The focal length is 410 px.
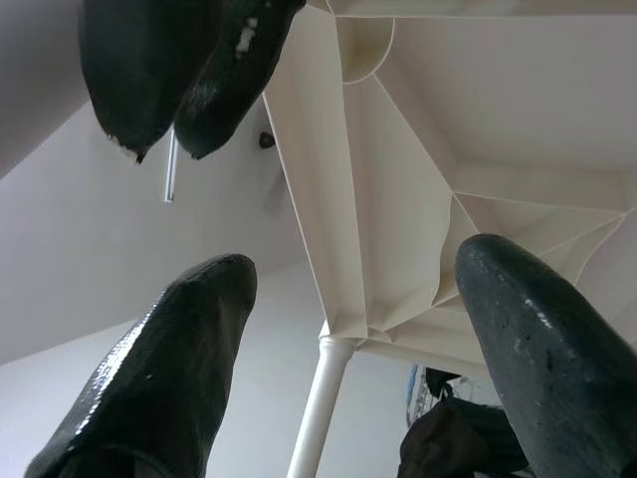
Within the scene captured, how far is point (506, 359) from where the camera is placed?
0.07 m

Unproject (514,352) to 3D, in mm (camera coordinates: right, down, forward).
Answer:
(34, 20, 72)

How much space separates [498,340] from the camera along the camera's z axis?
78mm

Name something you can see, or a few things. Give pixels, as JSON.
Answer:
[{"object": "underside", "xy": [398, 199]}]

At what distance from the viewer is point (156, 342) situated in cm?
6.3

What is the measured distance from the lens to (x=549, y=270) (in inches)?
2.91

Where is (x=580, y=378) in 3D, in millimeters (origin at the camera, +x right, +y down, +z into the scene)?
(36, 20, 56)

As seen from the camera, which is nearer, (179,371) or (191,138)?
(179,371)

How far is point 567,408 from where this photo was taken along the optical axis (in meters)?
0.06

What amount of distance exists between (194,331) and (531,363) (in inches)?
2.20

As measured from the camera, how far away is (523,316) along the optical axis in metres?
0.07

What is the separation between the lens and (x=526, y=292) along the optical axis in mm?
70

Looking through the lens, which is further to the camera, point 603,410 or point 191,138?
point 191,138

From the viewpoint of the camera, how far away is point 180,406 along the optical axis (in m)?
0.06

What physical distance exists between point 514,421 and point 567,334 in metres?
0.02

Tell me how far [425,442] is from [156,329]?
91.1cm

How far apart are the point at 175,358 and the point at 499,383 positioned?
2.35 inches
